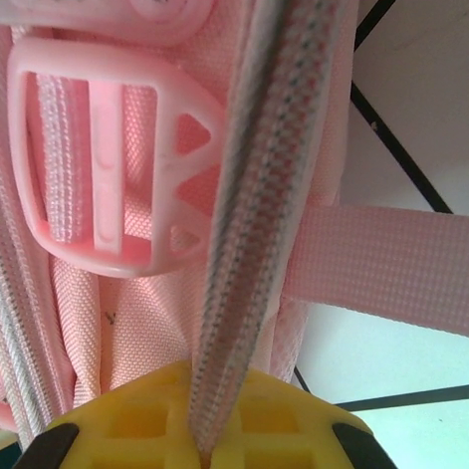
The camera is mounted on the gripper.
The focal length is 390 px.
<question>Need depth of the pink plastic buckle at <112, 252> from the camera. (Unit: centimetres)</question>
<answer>8.1 centimetres</answer>
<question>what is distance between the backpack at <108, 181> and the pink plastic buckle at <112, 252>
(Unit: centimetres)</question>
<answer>1.5 centimetres</answer>
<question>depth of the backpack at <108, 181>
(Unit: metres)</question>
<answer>0.076 metres</answer>
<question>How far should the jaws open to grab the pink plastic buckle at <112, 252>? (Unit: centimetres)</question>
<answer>3.8 centimetres</answer>
